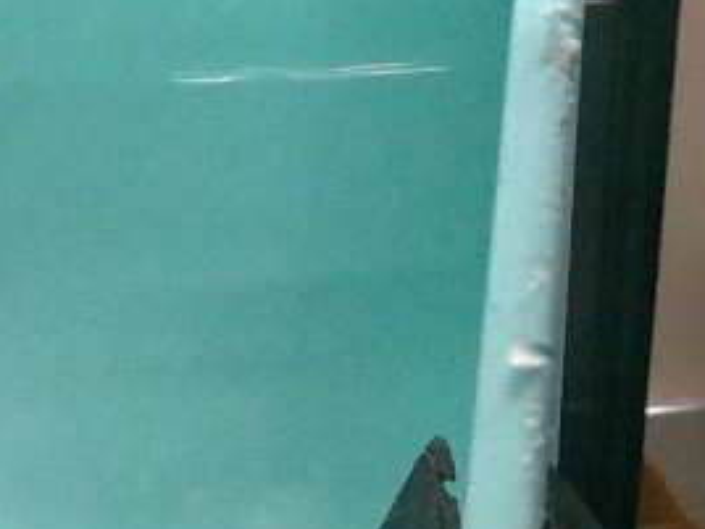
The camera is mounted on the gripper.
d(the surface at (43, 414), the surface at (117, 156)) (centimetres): 4.5
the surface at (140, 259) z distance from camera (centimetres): 17.8
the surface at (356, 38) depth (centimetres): 18.0
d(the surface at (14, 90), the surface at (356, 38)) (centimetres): 6.0
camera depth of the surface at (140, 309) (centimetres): 17.6
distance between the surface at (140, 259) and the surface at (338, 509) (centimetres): 5.2
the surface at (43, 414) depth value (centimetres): 17.3
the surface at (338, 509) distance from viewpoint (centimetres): 16.4
